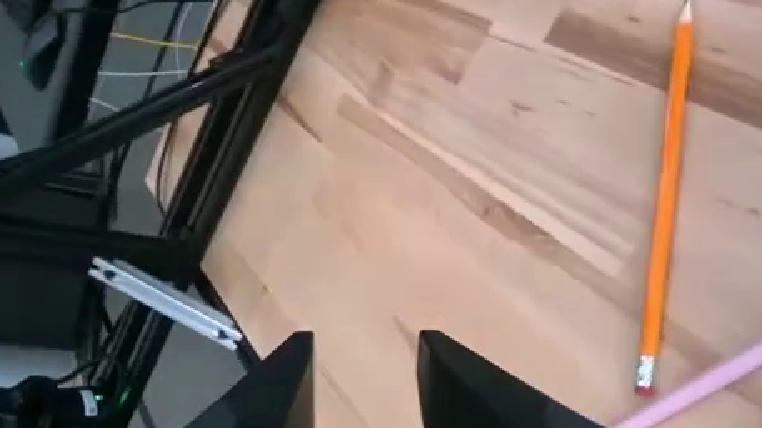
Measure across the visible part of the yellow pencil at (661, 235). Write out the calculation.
Actual size ≈ 18.9 cm
Edges: (644, 395), (688, 0)
Size in pixels = sqrt((688 - 644)^2 + (395 - 0)^2) = 397 px
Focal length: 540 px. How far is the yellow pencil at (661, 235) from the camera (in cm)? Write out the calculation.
Depth = focal length * actual size / size in pixels = 540 * 18.9 / 397 = 25.7 cm
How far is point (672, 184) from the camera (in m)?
0.251
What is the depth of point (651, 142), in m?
0.262
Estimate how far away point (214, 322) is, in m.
0.501
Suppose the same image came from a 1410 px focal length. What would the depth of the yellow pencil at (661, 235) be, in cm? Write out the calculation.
Depth = focal length * actual size / size in pixels = 1410 * 18.9 / 397 = 67.1 cm
